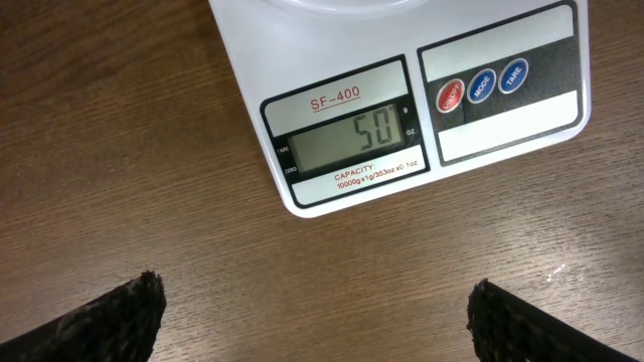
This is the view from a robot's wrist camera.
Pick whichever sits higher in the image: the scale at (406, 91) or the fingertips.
the scale at (406, 91)
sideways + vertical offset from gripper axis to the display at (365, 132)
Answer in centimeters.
right: 2.1 centimeters, then up: 2.6 centimeters
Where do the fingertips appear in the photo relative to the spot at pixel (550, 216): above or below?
below
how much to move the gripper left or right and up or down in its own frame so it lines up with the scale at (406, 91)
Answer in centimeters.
right: 3.8 centimeters, then up: 4.4 centimeters
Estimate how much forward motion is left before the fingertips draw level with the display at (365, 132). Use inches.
3.0 inches
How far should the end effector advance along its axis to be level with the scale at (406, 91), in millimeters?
80 millimeters
